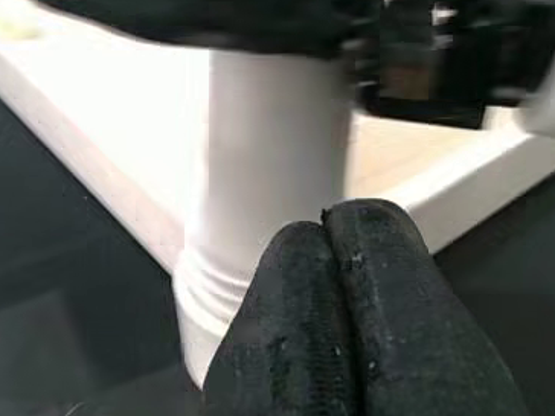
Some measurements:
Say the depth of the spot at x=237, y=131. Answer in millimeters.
133
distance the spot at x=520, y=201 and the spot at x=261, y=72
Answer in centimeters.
17.4
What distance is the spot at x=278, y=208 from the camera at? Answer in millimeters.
142
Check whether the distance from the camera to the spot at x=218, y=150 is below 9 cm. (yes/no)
No
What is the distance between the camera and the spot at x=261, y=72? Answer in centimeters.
11.8
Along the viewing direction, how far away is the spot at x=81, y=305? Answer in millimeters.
206
